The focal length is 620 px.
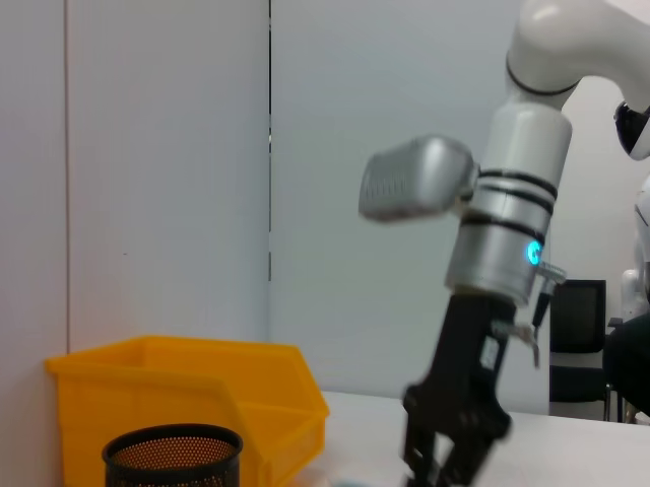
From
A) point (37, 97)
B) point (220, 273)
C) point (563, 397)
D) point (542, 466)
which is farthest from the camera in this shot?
point (563, 397)

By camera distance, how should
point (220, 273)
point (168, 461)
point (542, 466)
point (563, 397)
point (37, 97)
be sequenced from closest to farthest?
point (168, 461)
point (37, 97)
point (542, 466)
point (220, 273)
point (563, 397)

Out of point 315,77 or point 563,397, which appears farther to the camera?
point 563,397

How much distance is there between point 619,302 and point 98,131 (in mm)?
2465

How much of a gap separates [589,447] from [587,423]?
0.306ft

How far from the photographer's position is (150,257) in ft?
2.231

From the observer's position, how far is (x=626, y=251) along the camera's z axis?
99.68 inches

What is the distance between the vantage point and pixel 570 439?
0.703m

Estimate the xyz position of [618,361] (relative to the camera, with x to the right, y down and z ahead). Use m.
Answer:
(0.555, 0.215, 1.156)

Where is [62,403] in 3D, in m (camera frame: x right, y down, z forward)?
(-0.224, 0.138, 0.547)

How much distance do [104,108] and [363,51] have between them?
1.332ft

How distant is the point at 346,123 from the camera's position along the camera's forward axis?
888 mm

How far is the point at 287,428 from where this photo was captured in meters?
0.594

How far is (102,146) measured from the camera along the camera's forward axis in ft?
1.989

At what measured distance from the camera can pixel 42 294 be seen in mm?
542

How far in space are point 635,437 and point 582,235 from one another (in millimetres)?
2040

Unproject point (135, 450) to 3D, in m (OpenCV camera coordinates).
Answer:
(-0.117, 0.132, 0.399)

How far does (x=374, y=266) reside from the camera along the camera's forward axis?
881mm

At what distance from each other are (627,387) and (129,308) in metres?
0.938

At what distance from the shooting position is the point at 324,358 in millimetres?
914

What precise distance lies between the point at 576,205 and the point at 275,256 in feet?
6.659

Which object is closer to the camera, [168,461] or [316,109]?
[168,461]

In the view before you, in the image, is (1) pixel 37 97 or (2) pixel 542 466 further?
(2) pixel 542 466
